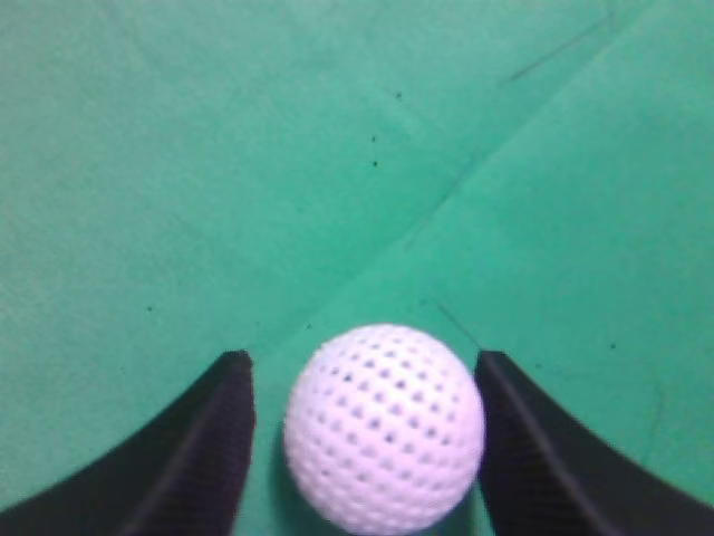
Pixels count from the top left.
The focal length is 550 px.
Input: Distance from the ball at pixel (385, 429) to the point at (609, 384)? Measure in inches.
Output: around 2.9in
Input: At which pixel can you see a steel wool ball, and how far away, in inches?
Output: I can't tell, because I don't see any steel wool ball.
